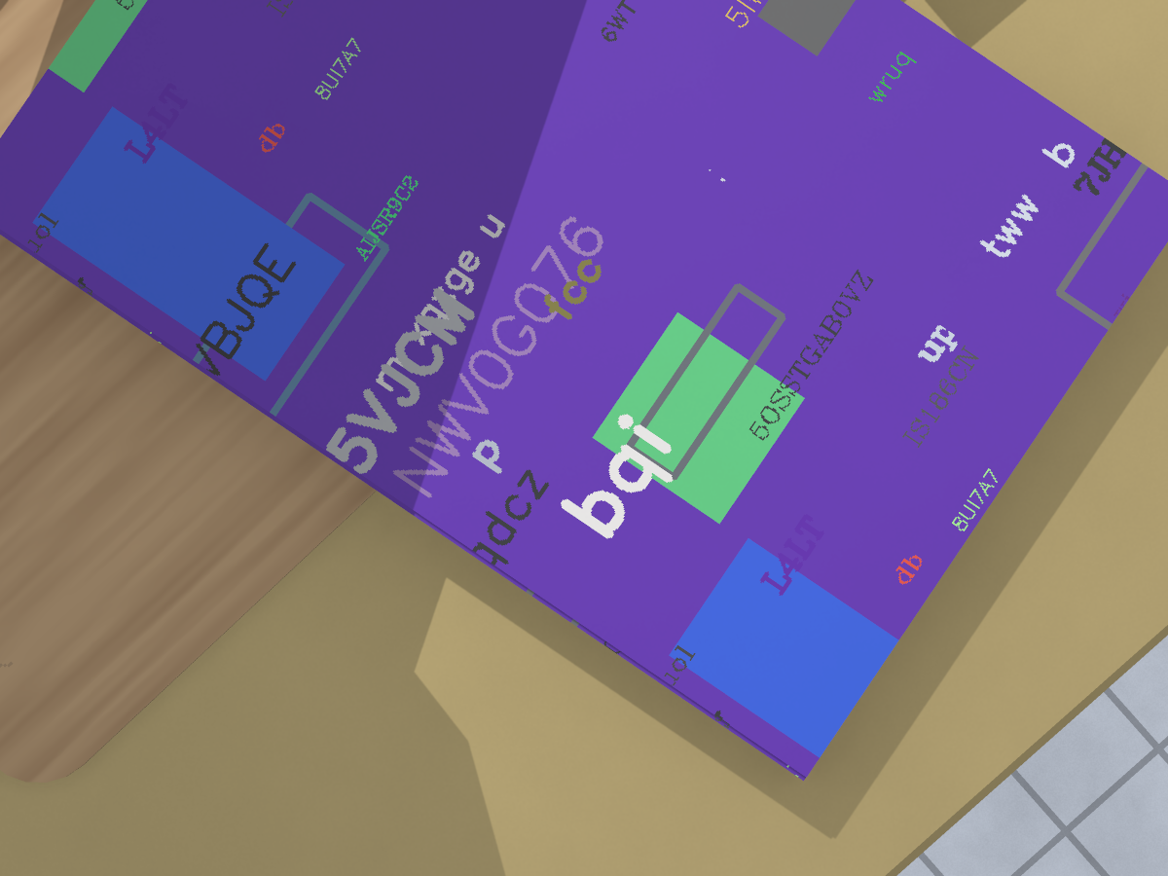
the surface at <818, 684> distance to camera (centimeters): 80.2
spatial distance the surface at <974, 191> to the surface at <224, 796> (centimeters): 21.7
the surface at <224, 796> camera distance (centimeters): 82.0
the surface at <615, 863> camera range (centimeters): 81.9
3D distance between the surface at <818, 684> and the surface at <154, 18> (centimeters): 21.0
